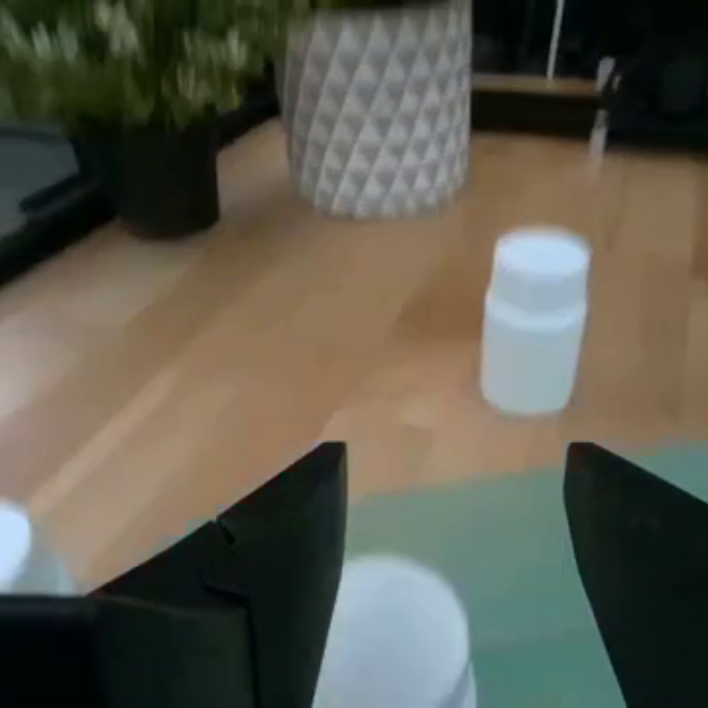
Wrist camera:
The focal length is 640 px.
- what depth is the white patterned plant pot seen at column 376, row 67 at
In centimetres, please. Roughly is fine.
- 36 cm
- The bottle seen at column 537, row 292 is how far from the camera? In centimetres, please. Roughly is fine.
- 23 cm
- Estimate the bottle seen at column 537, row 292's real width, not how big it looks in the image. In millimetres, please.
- 37 mm
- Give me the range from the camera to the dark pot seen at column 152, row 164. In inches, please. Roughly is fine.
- 15 in
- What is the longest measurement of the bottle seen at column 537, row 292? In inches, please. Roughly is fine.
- 3 in
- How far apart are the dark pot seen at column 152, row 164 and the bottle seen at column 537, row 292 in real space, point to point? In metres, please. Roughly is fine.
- 0.25 m
